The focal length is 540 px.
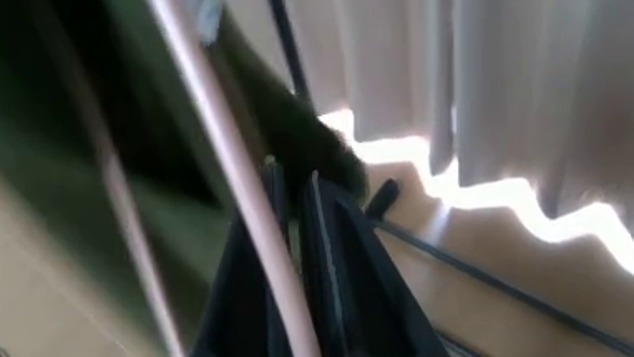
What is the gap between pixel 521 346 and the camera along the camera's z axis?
3.124 ft

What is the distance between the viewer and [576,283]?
38.70 inches

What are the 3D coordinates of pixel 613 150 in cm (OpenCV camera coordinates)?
(42.8, -3.9, 84.7)

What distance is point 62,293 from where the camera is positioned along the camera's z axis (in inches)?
52.63

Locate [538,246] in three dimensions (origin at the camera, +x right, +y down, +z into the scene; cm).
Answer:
(40.0, 12.6, 103.5)

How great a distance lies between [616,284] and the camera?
3.166 feet

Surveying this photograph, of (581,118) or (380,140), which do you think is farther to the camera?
(380,140)

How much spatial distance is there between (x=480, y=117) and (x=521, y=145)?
0.10 meters

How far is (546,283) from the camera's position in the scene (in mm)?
996

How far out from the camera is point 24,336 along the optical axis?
1295mm

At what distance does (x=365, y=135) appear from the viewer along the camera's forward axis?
1.19 meters

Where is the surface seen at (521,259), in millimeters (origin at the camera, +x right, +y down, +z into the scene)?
(370, 150, 1030)

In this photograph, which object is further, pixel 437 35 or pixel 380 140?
pixel 380 140

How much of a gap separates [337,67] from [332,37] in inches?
3.03

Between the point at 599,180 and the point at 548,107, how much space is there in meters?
0.17

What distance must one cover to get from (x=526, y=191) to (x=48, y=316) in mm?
1150

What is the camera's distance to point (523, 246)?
104.3cm

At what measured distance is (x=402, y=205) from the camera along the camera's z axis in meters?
1.15

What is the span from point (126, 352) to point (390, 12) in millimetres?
918

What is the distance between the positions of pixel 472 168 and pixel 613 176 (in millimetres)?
241
